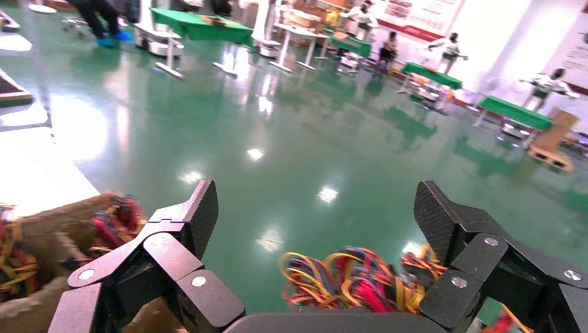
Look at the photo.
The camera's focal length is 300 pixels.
Estimate depth: pixel (x=433, y=73). I'd say 5.46 m.
Distance from pixel (x=186, y=121) to pixel (x=131, y=77)? About 1.03 m.
Distance of pixel (x=131, y=77) from the lens? I'd say 3.07 m.
